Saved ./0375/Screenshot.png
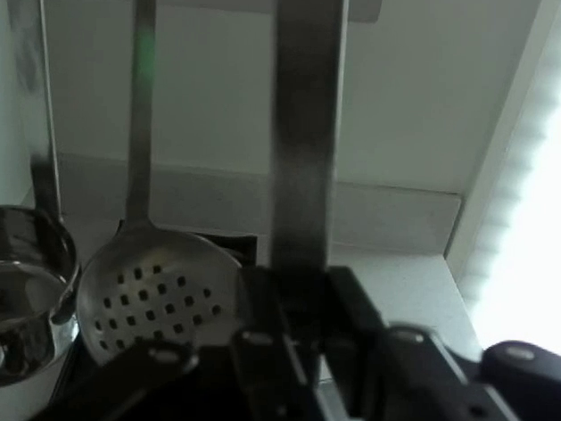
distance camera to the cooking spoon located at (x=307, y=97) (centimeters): 13.8
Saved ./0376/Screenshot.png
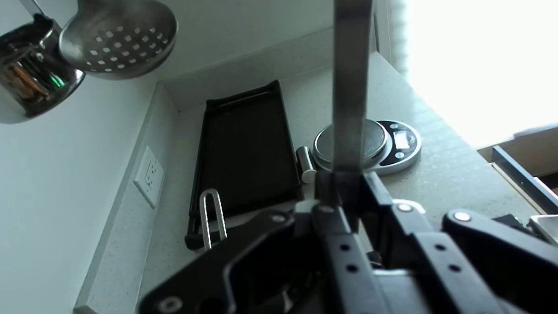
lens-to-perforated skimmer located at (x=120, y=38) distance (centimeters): 24.3
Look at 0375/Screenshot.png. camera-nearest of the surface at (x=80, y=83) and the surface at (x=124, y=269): surface at (x=124, y=269)
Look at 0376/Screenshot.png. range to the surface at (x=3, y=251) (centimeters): 38.0
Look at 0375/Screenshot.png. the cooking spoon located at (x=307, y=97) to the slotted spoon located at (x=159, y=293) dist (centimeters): 14.8
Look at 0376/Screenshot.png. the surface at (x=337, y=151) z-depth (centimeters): 14.9
